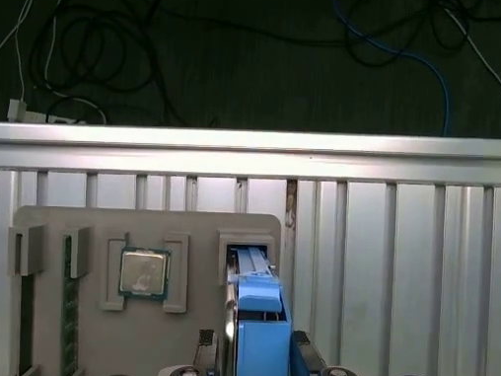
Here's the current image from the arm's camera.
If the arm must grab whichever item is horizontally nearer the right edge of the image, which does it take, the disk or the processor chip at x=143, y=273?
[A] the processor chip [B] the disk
[B]

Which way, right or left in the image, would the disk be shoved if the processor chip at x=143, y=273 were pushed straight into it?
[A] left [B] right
[B]

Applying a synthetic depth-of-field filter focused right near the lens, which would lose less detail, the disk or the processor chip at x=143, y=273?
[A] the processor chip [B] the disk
[B]

